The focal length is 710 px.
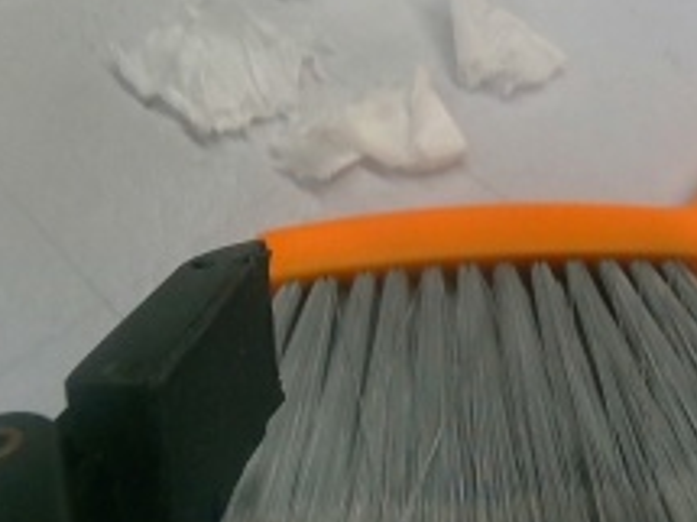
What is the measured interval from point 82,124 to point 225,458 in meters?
0.154

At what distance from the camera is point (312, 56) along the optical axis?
21.9 centimetres

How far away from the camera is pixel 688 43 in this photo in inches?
8.58

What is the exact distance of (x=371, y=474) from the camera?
0.454ft

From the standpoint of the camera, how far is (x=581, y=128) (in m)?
0.199

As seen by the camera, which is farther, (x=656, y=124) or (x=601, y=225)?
(x=656, y=124)

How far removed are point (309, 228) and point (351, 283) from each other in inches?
0.64

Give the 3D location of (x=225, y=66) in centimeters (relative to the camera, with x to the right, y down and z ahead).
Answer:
(-3.5, -5.7, 21.3)

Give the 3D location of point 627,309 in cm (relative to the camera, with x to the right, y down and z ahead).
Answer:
(6.1, 1.1, 14.8)

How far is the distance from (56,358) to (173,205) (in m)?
0.047

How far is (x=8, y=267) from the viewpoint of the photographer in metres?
0.184

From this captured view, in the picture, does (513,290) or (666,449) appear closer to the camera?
(666,449)

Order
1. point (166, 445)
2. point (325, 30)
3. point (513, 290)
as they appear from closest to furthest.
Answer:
point (166, 445)
point (513, 290)
point (325, 30)

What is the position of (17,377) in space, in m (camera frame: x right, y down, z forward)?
(-0.071, 0.025, 0.167)

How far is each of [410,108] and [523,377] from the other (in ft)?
0.315

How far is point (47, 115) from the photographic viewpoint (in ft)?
0.699

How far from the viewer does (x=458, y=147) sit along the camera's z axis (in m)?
0.192

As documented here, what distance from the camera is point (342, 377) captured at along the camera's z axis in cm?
14.1

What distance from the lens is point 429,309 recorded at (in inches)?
6.06

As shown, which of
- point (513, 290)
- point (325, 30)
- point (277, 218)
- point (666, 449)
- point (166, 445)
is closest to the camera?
point (166, 445)

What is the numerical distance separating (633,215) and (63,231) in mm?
141

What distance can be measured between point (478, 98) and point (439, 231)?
6.6 centimetres
